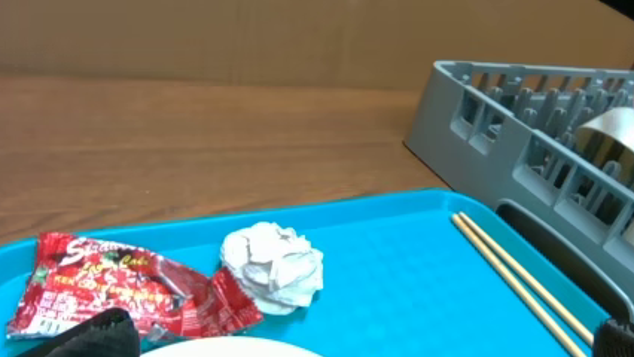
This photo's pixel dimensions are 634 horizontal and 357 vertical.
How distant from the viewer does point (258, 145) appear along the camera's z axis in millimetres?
512

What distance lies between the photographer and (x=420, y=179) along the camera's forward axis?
0.515 meters

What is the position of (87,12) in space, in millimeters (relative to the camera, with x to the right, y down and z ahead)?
(-245, -179, 539)

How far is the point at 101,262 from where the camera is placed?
30.1cm

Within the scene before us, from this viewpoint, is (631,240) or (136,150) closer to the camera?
(631,240)

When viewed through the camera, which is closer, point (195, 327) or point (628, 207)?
point (195, 327)

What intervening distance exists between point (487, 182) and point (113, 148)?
0.354 metres

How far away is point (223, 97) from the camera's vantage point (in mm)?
595

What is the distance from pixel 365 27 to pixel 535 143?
1.057ft

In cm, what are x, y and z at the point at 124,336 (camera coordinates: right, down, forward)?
(-3.6, 3.0, 9.6)

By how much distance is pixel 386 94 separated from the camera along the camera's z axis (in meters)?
0.709

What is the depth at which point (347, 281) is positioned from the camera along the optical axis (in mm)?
359

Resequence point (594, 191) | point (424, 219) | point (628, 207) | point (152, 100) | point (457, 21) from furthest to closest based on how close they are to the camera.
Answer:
point (457, 21) > point (152, 100) > point (424, 219) > point (594, 191) > point (628, 207)

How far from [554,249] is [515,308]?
0.251 ft

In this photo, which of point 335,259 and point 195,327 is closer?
point 195,327

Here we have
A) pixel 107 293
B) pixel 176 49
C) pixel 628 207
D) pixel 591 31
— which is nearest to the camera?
pixel 107 293

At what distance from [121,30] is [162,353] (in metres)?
0.420

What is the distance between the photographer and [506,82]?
0.602m

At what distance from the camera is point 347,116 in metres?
0.615

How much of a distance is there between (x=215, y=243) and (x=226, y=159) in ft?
0.424

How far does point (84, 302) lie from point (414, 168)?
352mm

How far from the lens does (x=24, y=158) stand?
1.381ft

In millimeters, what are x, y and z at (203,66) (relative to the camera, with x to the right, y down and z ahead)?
(-139, -140, 613)
